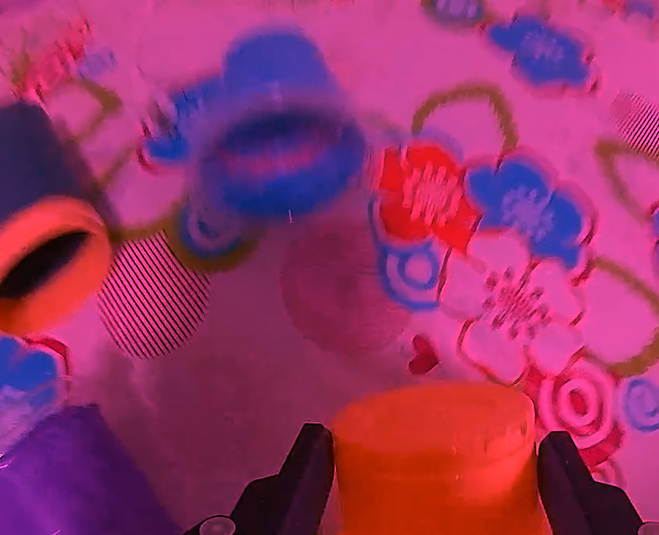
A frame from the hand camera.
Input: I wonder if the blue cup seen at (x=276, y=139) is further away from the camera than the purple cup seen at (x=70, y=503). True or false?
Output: true
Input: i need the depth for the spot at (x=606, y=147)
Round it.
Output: Close to 25 cm.
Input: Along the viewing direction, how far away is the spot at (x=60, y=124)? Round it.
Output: Looks like 25 cm.
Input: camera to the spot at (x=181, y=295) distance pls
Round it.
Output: Around 21 cm.
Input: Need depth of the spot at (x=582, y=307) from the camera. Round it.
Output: Roughly 21 cm.
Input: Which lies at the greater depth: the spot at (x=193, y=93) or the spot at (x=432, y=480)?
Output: It's the spot at (x=193, y=93).
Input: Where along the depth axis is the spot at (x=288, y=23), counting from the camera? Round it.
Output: It's roughly 28 cm from the lens.
